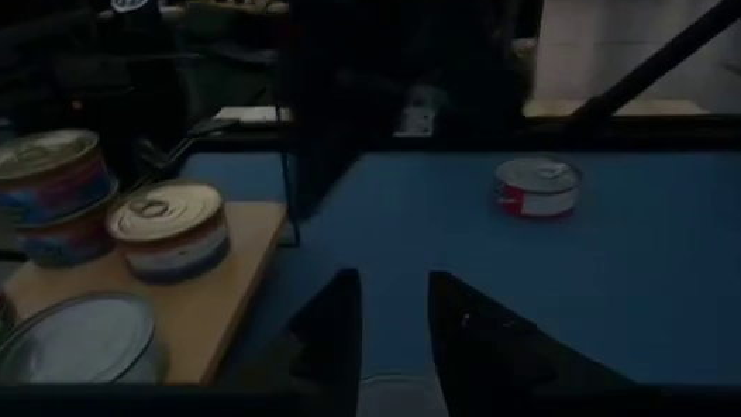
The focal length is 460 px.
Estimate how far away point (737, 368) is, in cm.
28.7
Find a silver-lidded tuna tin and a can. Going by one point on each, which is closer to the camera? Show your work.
Silver-lidded tuna tin: pixel (89, 343), depth ≈ 24.1 cm
Can: pixel (166, 226), depth ≈ 31.5 cm
Depths: 24.1 < 31.5
Answer: silver-lidded tuna tin
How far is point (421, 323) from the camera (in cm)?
33.8
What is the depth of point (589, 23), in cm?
342.8
